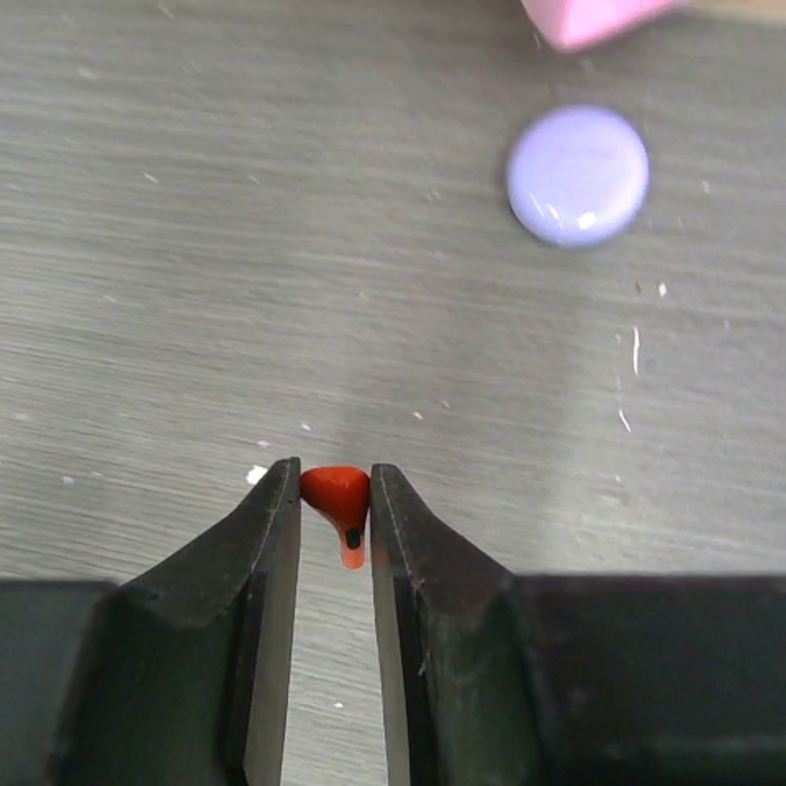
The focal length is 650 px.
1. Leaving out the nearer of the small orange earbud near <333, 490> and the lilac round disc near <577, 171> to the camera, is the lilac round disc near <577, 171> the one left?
yes
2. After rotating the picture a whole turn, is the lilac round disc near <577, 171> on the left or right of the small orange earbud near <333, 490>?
right
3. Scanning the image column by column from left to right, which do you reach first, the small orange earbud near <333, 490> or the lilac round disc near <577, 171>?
the small orange earbud
